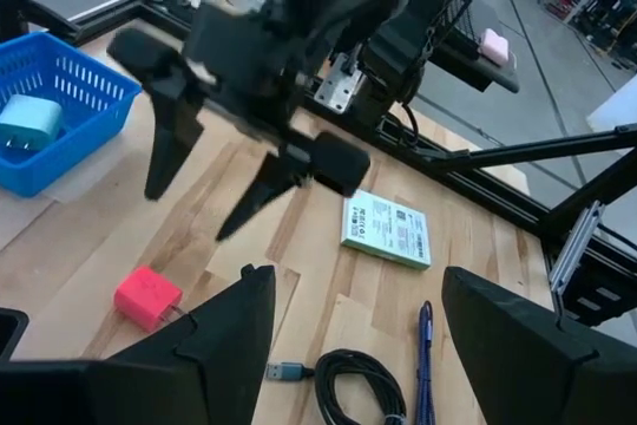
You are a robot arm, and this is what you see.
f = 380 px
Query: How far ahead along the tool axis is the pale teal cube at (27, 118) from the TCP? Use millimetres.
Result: 250
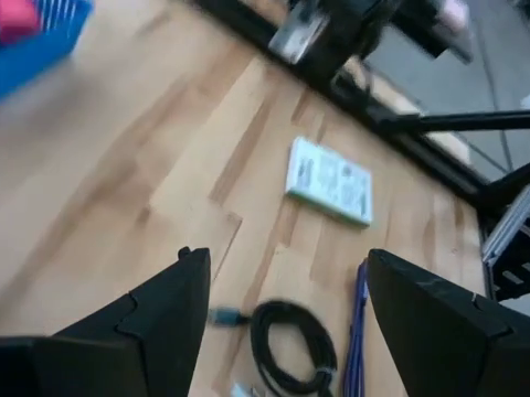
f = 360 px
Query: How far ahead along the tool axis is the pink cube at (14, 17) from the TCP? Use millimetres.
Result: 251
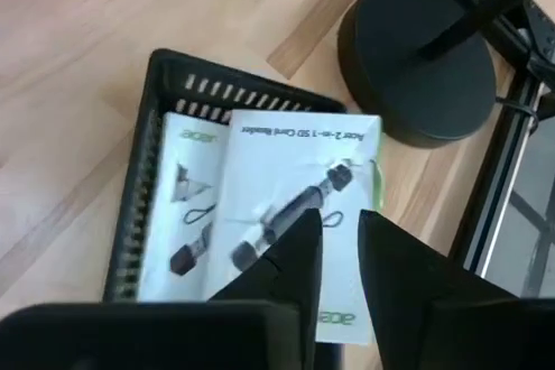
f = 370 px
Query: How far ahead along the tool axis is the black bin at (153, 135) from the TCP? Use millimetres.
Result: 86
